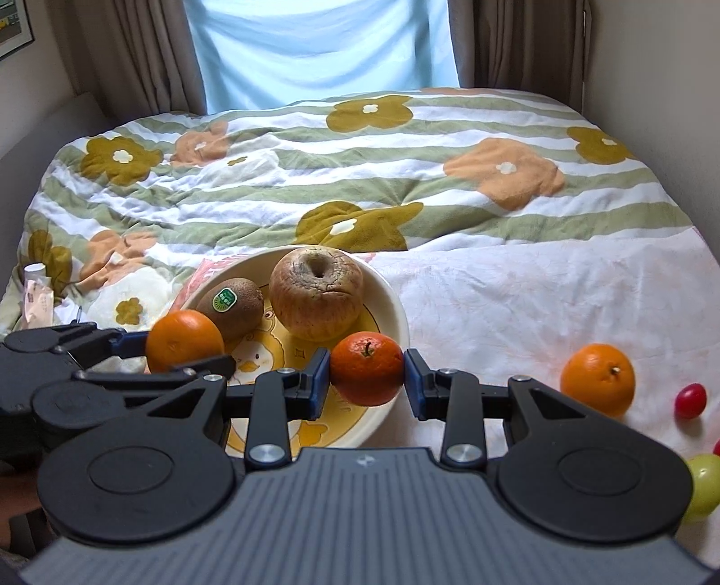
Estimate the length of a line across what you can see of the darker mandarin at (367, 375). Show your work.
Physical size ≈ 3.2 cm
Edge pixels: (367, 331), (367, 407)
Size in pixels = 407 - 331 = 76 px
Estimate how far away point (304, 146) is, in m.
0.87
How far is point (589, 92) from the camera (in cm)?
97.7
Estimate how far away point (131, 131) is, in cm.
99.3
